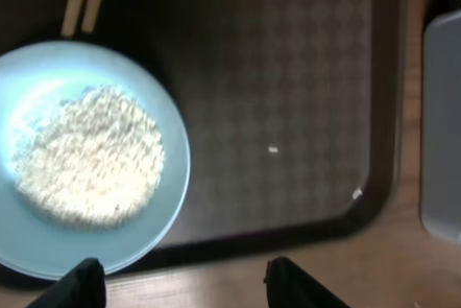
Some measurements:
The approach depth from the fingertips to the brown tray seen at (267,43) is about 15.9 cm.
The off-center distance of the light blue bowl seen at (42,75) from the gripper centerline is 7.6 cm to the left.
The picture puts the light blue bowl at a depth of 18.4 cm.
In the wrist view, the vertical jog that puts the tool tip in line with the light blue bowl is 3.0 cm up.
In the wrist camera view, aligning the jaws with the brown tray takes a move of 5.5 cm to the right and 4.1 cm up.
